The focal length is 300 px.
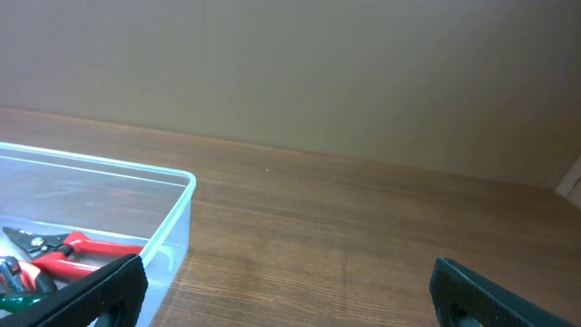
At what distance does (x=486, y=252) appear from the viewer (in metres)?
0.41

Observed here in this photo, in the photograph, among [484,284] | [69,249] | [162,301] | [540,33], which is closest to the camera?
[484,284]

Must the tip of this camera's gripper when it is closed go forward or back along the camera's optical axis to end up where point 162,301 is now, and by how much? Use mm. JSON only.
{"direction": "forward", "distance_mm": 194}

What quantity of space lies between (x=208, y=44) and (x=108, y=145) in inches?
10.70

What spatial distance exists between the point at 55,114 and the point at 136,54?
0.807 ft

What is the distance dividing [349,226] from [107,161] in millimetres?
320

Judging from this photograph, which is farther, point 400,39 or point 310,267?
point 400,39

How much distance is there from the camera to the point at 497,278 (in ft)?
1.22

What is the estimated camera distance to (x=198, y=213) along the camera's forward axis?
0.41 metres

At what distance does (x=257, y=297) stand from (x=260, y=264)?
0.04m

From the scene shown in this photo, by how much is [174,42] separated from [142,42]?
0.214 ft

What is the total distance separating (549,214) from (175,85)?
2.493 ft

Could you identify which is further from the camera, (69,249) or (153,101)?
(153,101)

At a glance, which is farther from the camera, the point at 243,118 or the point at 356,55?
the point at 243,118

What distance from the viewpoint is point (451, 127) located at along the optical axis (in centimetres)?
59.7

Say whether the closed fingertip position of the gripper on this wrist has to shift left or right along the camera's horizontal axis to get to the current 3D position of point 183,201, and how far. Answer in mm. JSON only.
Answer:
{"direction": "left", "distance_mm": 95}

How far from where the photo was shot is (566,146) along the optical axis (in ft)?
1.94

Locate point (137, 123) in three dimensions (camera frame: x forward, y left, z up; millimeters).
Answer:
(656, 336, 86)

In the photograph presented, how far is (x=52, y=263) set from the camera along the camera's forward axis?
11.32 inches

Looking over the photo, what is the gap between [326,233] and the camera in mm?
409

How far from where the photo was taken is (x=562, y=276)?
15.46 inches

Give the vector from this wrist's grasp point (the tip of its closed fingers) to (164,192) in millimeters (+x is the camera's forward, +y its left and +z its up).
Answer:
(226, 134, 3)

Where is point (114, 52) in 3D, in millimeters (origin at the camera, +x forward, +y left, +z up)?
(591, 350, 223)

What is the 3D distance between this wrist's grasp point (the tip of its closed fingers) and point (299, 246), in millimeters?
295

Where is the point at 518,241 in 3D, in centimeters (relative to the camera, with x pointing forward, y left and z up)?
(45.0, -35.7, -12.1)

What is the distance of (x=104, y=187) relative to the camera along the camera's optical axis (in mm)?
326

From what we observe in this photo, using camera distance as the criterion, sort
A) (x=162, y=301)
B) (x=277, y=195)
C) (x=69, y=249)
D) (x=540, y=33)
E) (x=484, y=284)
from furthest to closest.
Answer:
(x=540, y=33) → (x=277, y=195) → (x=69, y=249) → (x=162, y=301) → (x=484, y=284)
